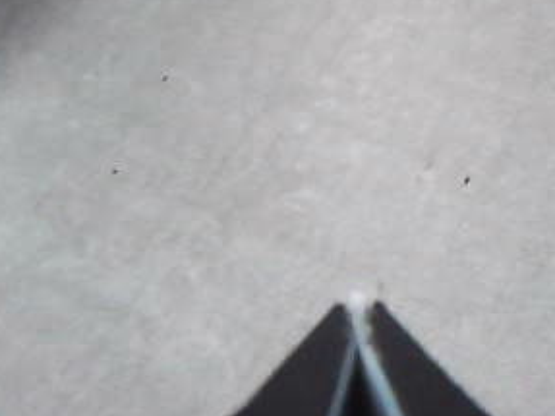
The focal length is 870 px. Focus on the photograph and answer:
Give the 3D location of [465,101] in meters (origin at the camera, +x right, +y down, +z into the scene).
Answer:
(0.112, -0.063, 0.509)

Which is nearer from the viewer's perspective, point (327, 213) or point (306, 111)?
point (327, 213)

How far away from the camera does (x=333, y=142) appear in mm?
520

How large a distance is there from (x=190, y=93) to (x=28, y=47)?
0.135 metres

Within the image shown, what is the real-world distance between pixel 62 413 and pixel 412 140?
243mm

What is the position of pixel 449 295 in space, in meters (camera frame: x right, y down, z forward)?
(0.091, 0.046, 0.457)

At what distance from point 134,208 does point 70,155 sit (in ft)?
0.211

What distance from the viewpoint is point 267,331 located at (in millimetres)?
474

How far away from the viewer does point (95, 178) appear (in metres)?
0.552

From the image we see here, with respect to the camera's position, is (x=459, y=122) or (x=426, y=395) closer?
(x=426, y=395)

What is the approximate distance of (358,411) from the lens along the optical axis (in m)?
0.120

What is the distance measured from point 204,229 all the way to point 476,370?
177 millimetres

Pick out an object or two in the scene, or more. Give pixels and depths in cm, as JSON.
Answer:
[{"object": "bare table", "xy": [310, 140], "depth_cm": 52.4}]

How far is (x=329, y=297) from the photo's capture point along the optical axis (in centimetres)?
47.5

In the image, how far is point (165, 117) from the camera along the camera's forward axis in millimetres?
562

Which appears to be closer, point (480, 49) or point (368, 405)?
point (368, 405)

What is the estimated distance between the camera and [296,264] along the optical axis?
488 millimetres

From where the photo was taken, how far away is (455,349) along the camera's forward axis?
1.453ft
